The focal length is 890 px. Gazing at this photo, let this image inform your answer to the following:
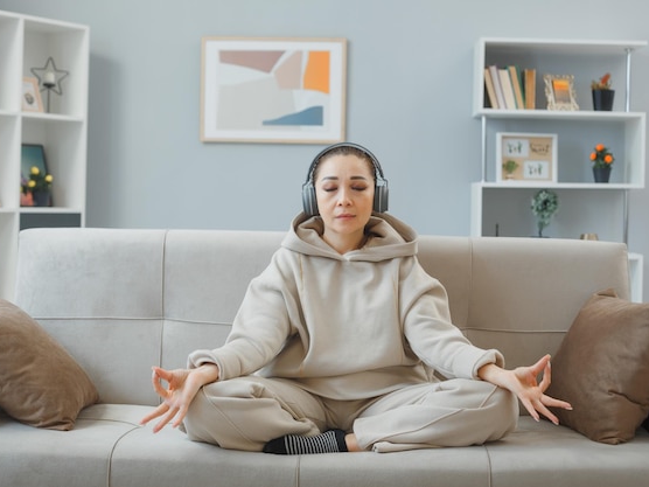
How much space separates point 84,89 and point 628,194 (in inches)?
100

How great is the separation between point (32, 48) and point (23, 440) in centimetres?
263

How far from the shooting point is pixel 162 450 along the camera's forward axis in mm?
1961

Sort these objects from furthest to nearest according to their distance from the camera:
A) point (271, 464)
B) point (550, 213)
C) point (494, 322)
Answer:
point (550, 213)
point (494, 322)
point (271, 464)

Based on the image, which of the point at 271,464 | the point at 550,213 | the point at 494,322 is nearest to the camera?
the point at 271,464

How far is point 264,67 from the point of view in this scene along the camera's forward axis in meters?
4.25

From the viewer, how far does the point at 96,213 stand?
170 inches

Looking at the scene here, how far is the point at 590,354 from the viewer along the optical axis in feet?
7.20

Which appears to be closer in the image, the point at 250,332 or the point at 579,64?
the point at 250,332

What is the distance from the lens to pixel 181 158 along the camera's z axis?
14.1ft

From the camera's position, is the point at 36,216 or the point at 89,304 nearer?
the point at 89,304

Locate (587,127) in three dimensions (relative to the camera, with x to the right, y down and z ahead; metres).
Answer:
(1.25, -0.55, 4.24)

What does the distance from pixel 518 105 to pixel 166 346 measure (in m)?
2.25

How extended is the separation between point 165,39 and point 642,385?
296 centimetres

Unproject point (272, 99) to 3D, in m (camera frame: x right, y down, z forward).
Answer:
(-0.25, -0.68, 4.26)

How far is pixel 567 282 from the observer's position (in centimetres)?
248

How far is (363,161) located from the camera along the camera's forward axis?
2341 millimetres

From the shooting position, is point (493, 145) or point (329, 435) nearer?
point (329, 435)

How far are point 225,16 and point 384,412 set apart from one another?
8.84ft

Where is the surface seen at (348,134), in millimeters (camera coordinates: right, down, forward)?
(114, -517, 4257)

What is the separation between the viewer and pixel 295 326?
2.23 m

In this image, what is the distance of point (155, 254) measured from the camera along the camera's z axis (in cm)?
249

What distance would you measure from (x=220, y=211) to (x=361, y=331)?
2.18m
